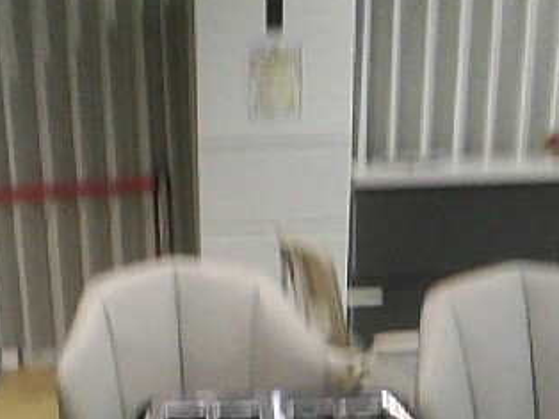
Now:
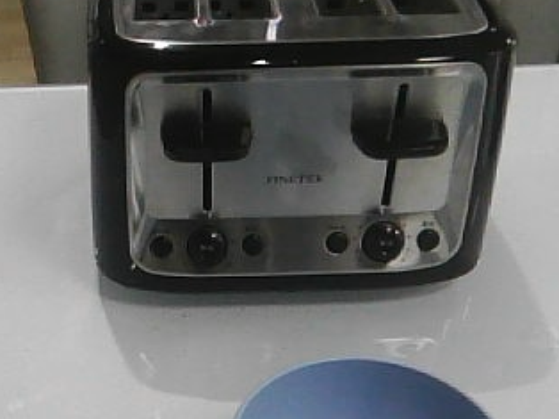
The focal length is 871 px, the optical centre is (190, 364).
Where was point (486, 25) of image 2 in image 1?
out of view
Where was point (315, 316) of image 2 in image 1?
out of view
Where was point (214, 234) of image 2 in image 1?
out of view
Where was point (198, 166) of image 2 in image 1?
out of view
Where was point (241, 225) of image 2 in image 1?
out of view
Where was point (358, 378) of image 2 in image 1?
out of view
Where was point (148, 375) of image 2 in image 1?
out of view
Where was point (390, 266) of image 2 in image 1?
out of view
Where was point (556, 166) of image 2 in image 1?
out of view
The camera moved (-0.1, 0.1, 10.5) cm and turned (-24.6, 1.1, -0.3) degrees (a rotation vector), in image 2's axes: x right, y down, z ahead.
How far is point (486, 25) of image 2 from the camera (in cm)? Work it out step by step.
In image 1: out of view, so can't triangulate
Estimated depth ≈ 51.2 cm
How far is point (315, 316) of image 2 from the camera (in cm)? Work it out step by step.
In image 1: out of view, so can't triangulate
Estimated depth ≈ 59.6 cm
